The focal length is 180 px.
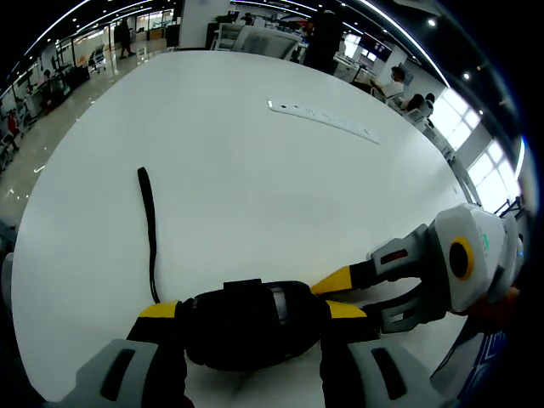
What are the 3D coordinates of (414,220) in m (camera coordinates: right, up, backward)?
(0.294, -0.009, -0.251)

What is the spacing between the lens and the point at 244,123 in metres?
0.252

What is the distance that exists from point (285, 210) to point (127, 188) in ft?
0.603

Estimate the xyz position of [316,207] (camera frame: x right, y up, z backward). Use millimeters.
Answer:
(66, 9, -205)

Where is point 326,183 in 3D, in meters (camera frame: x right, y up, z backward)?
(0.089, 0.044, -0.229)

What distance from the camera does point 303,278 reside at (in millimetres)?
163

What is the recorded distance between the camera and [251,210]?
0.186 meters

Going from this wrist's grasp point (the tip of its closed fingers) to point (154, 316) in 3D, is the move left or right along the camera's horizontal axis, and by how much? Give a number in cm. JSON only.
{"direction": "left", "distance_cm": 6.1}

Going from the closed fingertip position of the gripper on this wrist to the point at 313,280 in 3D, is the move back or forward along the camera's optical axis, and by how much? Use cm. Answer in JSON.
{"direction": "forward", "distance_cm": 4.9}

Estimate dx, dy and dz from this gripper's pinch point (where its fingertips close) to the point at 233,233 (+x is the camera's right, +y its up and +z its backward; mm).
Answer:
(-30, 42, -54)

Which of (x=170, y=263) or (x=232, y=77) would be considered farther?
(x=232, y=77)

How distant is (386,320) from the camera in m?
0.103

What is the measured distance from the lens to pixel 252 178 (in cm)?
20.5

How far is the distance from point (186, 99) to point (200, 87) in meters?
0.063

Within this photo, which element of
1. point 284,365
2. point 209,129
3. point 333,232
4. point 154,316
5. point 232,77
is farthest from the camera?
point 232,77

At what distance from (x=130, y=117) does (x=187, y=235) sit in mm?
255

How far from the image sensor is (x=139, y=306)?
4.66 inches

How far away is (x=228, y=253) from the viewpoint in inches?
6.30

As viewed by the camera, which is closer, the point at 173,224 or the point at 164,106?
the point at 173,224

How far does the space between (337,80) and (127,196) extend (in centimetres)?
88.2

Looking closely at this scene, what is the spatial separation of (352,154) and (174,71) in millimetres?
494

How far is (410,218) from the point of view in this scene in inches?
9.89

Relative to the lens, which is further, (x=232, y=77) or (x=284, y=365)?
(x=232, y=77)

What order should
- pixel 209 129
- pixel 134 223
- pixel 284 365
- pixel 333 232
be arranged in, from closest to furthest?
pixel 284 365, pixel 134 223, pixel 333 232, pixel 209 129

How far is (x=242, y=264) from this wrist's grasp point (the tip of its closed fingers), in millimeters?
49

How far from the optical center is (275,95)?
32.8 cm

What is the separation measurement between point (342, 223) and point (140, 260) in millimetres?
224
